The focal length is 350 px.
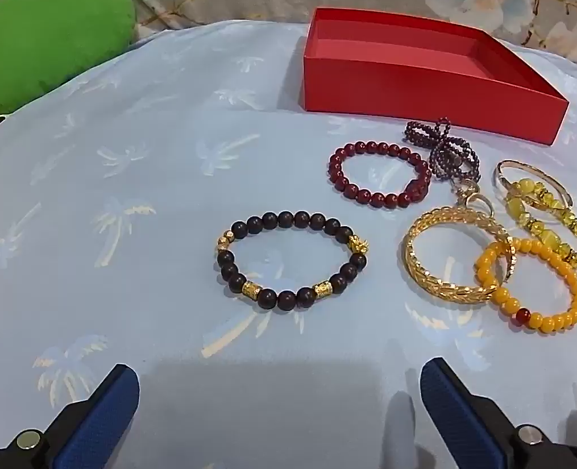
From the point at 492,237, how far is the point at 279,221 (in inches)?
4.62

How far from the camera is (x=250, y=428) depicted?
0.356ft

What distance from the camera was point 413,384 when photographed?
11.8 cm

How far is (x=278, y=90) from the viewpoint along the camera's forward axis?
30.1cm

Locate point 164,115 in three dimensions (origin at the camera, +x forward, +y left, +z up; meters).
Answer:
(0.274, 0.105, 0.103)

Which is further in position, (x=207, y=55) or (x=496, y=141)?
(x=207, y=55)

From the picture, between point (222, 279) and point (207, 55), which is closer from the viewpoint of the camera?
point (222, 279)

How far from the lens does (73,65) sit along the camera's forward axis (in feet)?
1.35

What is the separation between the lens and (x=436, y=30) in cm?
39.5

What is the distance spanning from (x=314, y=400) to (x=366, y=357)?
2.7 cm

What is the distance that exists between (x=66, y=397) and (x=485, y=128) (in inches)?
13.30

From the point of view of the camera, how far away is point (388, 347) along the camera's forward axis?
13.0 centimetres

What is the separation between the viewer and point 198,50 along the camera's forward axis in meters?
0.41

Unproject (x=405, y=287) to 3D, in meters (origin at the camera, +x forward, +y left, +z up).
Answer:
(0.150, -0.053, -0.023)

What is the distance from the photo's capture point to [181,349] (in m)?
0.13

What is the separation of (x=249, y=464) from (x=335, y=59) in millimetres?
256

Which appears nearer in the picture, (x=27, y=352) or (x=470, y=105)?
(x=27, y=352)
